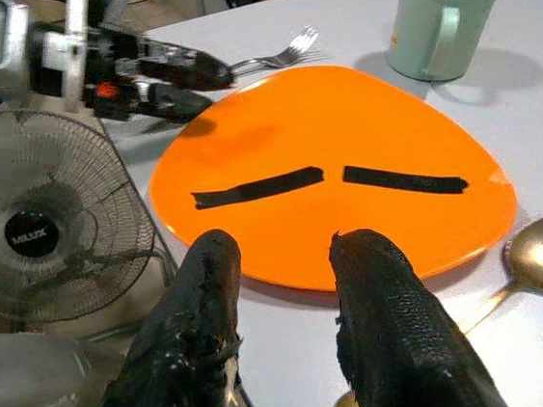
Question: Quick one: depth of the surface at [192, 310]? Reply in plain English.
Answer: About 0.067 m from the camera.

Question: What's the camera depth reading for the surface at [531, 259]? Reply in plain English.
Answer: Close to 0.220 m.

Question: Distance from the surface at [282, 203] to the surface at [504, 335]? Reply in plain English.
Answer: Estimated: 0.145 m.

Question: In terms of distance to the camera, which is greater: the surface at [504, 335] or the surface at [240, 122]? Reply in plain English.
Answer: The surface at [240, 122], it's more distant.

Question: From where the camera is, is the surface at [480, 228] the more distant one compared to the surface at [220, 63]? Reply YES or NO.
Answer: NO

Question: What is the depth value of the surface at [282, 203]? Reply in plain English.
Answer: Roughly 0.264 m from the viewpoint.

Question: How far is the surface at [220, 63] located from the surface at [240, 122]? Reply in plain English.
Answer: Just about 0.051 m.

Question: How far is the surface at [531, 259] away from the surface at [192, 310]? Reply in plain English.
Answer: About 0.221 m, straight-line.

